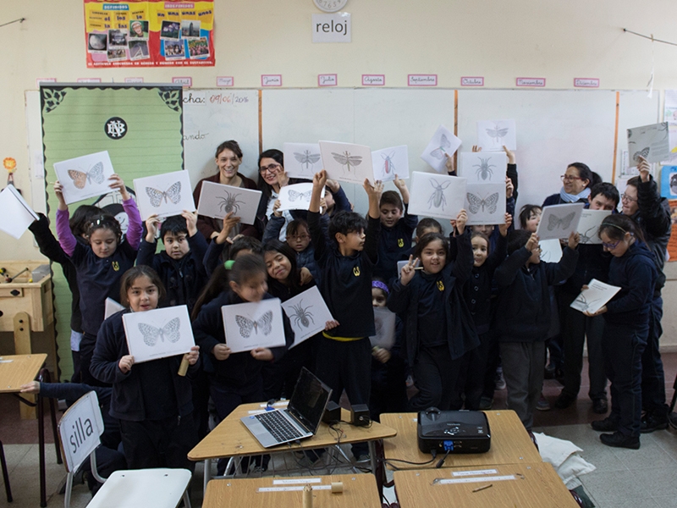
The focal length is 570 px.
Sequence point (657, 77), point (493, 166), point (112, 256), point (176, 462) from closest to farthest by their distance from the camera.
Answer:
point (176, 462) < point (112, 256) < point (493, 166) < point (657, 77)

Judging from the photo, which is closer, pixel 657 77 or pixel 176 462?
pixel 176 462

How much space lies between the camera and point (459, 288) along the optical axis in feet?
10.6

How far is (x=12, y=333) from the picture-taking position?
15.6ft

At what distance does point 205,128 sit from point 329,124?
1016 mm

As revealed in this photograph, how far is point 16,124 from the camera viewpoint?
4.61 metres

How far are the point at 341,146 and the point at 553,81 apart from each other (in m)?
2.66

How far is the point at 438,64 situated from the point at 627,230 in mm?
2168

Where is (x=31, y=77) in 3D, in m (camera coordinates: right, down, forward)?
(-2.45, -1.41, 4.57)

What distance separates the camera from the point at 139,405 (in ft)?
8.67

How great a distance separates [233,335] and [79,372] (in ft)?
4.78

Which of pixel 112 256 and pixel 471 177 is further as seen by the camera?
pixel 471 177

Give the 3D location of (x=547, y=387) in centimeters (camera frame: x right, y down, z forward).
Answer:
(162, 104, 444)

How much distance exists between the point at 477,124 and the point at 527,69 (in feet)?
2.15

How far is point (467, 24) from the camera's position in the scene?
4.73 metres

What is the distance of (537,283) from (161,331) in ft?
7.09

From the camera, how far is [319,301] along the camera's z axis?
3.07 m

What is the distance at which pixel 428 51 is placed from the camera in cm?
473

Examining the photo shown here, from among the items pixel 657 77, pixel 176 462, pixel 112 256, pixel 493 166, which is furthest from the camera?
pixel 657 77

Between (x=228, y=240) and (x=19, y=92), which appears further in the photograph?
(x=19, y=92)

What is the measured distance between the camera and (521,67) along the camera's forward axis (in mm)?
4809

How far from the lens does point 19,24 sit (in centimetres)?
452

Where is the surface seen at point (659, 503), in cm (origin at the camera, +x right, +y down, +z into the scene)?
(164, 127, 291)
